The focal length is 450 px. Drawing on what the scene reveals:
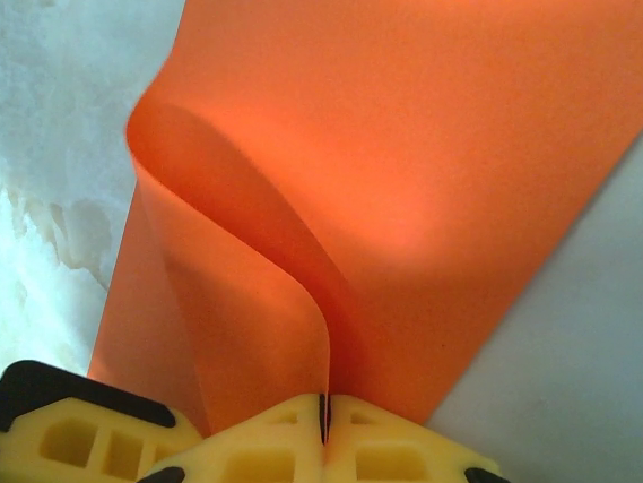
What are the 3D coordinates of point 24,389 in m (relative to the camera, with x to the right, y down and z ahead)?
(-0.064, 0.032, 0.094)

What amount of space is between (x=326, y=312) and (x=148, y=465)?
5.4cm

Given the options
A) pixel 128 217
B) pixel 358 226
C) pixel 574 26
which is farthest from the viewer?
pixel 128 217

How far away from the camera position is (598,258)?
64 mm

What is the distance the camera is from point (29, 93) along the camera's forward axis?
0.160 m

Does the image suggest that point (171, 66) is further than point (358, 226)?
Yes

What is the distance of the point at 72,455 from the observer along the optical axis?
0.097 metres

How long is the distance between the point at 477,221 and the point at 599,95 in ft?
0.079

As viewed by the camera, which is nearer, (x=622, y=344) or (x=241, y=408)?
(x=622, y=344)

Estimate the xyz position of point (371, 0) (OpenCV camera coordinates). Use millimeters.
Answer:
(9, -42, 78)

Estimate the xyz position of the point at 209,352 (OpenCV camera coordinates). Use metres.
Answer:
(-0.029, 0.028, 0.113)

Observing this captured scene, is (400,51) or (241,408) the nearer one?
(400,51)

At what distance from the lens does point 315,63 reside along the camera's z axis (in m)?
0.086

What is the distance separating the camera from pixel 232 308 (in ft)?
0.344

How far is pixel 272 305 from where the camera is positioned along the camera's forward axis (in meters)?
0.097

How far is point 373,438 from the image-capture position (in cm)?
7.2

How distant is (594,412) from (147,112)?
118mm

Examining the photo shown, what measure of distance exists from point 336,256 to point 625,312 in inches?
1.90

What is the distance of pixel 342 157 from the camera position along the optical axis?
8.5 centimetres

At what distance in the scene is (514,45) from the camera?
67 mm

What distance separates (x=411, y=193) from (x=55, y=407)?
8.8 centimetres

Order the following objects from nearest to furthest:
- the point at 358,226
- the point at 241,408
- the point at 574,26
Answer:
the point at 574,26, the point at 358,226, the point at 241,408

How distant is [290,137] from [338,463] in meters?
0.060
